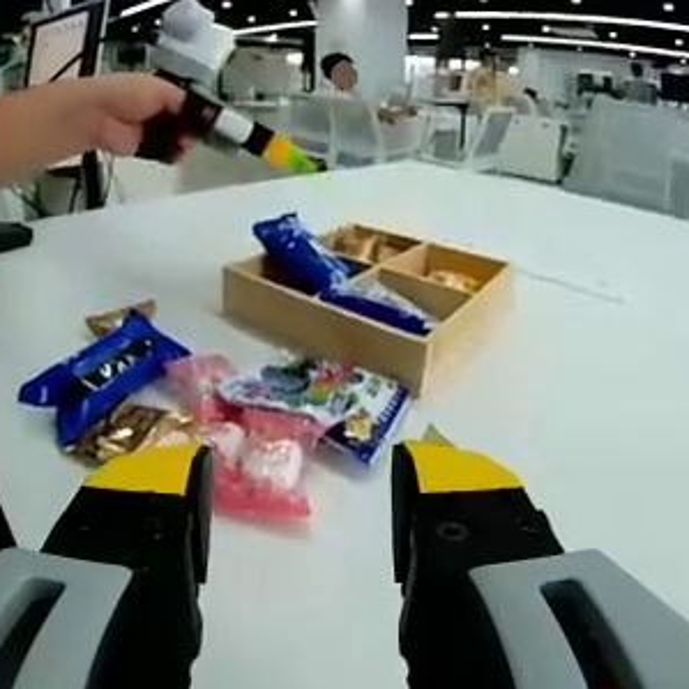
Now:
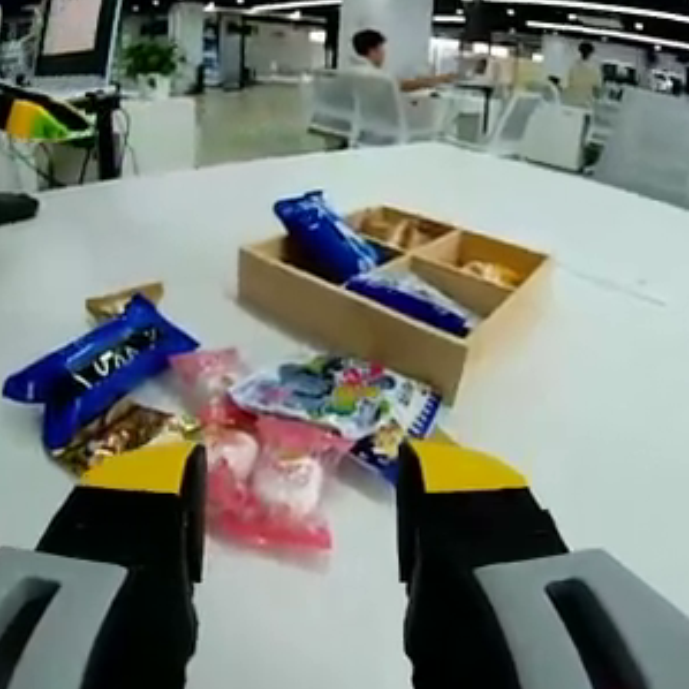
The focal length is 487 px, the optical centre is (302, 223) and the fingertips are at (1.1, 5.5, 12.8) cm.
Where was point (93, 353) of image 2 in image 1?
[97, 361]
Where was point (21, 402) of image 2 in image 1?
[36, 406]
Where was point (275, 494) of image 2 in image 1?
[259, 470]
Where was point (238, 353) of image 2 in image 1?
[225, 358]
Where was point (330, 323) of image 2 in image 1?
[305, 330]
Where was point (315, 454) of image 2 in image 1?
[294, 437]
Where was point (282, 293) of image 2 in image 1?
[262, 306]
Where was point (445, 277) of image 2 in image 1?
[410, 285]
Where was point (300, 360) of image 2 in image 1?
[280, 363]
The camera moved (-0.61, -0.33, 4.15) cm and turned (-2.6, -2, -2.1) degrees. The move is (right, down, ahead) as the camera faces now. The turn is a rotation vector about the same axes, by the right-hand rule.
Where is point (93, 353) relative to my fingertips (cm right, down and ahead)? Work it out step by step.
Match in image 1: (97, 361)
Lens distortion: large, but it has little effect on this depth
With the camera's turn undone = (97, 361) rotated by (2.6, 2, 2.1) degrees = (115, 329)
Parallax in y = 329 - 353 = -24 px
Pixels from centre = 329 - 223 = 106 px
Depth = (focal length * move down - pixels from centre * move ahead) / parallax = (487 * (-0.33) - 106 * 4.15) / (-24) = (-160.71 - 439.9) / (-24) = -600.61 / (-24) = 25.0 cm
Right of the camera ≈ -11.8 cm
Down from the camera ≈ 7.4 cm
Offset = (right, down, depth) - fingertips = (-11.8, 7.4, 25.0) - (1.1, 5.5, 12.8) = (-12.9, 1.9, 12.2) cm
Between the fingers? no
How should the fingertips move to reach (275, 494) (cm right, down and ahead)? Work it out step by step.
Match in image 1: (259, 470)
Lens distortion: too large to triangulate
Depth ≈ 18.7 cm
Right of the camera ≈ -1.2 cm
Down from the camera ≈ 11.7 cm
Offset = (right, down, depth) - fingertips = (-1.2, 11.7, 18.7) - (1.1, 5.5, 12.8) = (-2.3, 6.2, 5.9) cm
Between the fingers? no
